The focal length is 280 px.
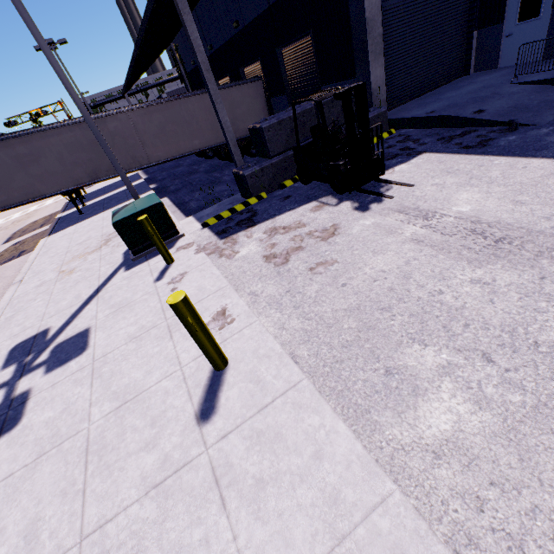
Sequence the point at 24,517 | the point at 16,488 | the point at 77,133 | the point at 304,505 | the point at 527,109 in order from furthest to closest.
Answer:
the point at 77,133, the point at 527,109, the point at 16,488, the point at 24,517, the point at 304,505

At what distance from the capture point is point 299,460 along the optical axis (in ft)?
8.09

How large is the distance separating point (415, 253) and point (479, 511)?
3.30 metres

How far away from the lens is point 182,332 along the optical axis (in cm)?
436

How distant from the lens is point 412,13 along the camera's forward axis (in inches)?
399

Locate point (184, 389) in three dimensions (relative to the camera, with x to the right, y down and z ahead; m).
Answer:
(-1.15, 1.41, 3.46)

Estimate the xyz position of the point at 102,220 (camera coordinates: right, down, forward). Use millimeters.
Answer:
(-7571, -2461, 12023)

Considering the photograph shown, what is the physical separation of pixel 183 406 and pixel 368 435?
2081 mm

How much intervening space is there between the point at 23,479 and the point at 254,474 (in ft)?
9.13

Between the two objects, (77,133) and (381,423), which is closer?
(381,423)

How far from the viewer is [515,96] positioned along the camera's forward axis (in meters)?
8.46

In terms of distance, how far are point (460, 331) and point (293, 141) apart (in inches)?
295

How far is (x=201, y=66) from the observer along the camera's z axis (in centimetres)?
760

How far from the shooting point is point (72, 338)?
17.0ft

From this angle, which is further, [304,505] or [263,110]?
[263,110]

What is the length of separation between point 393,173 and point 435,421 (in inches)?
251

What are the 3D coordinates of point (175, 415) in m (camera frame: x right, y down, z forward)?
(-1.18, 1.61, 3.20)

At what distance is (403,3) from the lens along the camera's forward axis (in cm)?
983

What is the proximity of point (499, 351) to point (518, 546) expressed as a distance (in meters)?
1.59

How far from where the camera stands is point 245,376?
335cm

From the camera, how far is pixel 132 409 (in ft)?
11.4

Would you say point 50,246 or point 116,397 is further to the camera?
point 50,246

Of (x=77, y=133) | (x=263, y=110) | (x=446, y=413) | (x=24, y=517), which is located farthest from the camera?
(x=263, y=110)
